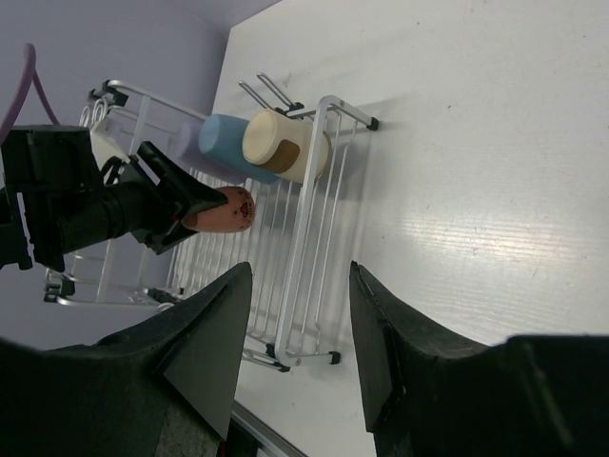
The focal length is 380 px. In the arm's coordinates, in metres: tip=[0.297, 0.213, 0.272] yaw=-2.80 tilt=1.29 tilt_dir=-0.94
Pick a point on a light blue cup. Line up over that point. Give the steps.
Light blue cup: at (221, 137)
Going straight down, the gripper lands at: (521, 309)
Offset right in the image ≈ -0.248 m
Offset up in the image ≈ 0.205 m
Image right, in the arm's axes = (cos(yaw), sin(yaw)) = (cos(-2.80), sin(-2.80)) = (-0.942, -0.335)
Image up, in the arm's axes = (-sin(yaw), cos(yaw)) = (0.335, -0.942)
Move = offset right · image right + offset up · image up = -0.248 · (-0.942, -0.335) + 0.205 · (0.335, -0.942) = (0.302, -0.110) m
New position = tip + move = (0.297, 0.213) + (0.302, -0.110) = (0.599, 0.103) m
Length of the move = √(0.302² + (-0.110)²) = 0.321 m
Lined up before moving (within 0.02 m)? 0.321 ≥ 0.02, so no
